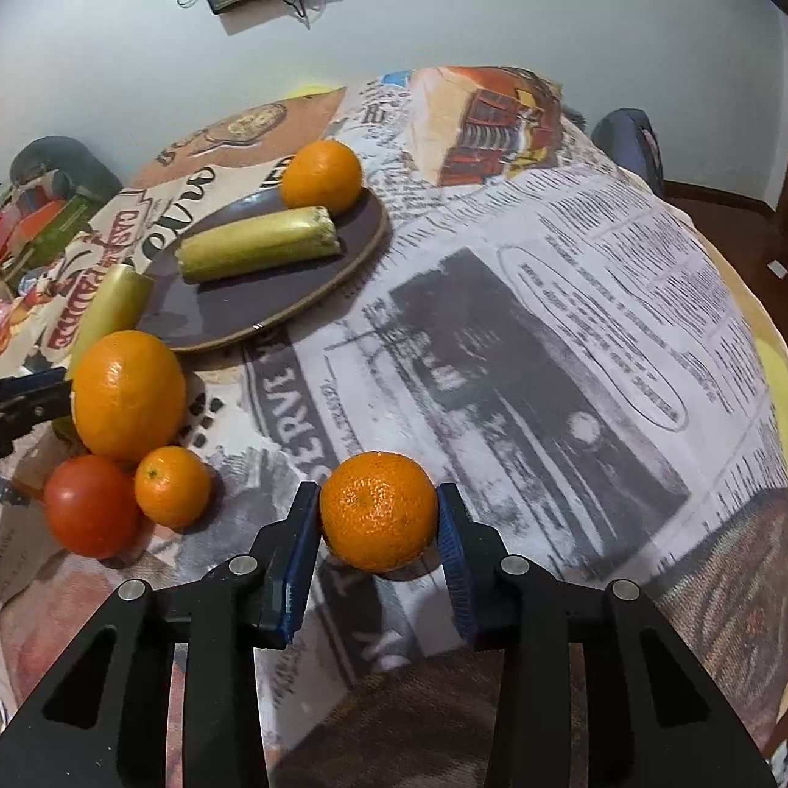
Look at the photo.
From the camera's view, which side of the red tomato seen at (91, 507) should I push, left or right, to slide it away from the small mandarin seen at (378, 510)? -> right
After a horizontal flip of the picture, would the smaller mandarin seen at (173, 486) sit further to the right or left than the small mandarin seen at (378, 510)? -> right
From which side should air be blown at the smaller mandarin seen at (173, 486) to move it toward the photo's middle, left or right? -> left
